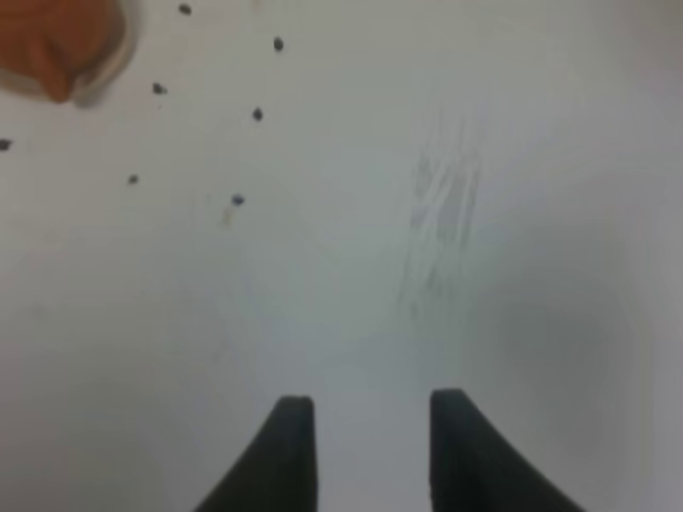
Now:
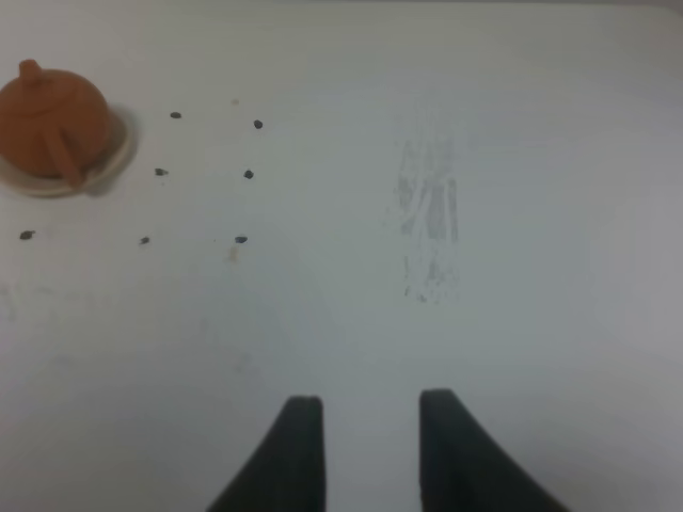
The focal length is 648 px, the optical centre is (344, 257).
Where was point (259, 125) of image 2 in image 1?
[280, 45]
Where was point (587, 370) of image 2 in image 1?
[552, 423]
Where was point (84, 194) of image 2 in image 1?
[71, 103]
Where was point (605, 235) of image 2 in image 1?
[616, 272]
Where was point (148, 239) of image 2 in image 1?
[137, 178]
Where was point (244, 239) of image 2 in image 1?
[242, 200]
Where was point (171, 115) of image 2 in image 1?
[180, 8]
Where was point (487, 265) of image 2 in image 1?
[487, 284]
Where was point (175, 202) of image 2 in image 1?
[172, 135]
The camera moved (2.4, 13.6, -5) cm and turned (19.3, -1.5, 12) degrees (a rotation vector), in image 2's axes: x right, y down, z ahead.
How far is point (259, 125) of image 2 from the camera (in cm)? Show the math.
In image 1: (280, 45)
Lens distortion: small
Corrected for the turn = (280, 45) rotated by (-19.3, 1.5, -12) degrees = (281, 284)
Shift in y = 284 - 125 = 159 px
Pixels from centre = 284 - 257 = 27 px
Depth = (focal length × move down - pixels from centre × move ahead) / shift = (648 × 13.6 - 27 × (-5)) / 159 = (8812.8 - (-135)) / 159 = 8947.8 / 159 = 56.3 cm
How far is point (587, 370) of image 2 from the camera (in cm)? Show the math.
In image 1: (552, 423)
Lens distortion: small
Corrected for the turn = (552, 423) rotated by (-19.3, 1.5, -12) degrees = (664, 629)
Shift in y = 629 - 370 = 259 px
Pixels from centre = 629 - 257 = 372 px
Depth = (focal length × move down - pixels from centre × move ahead) / shift = (648 × 13.6 - 372 × (-5)) / 259 = (8812.8 - (-1860)) / 259 = 10672.8 / 259 = 41.2 cm
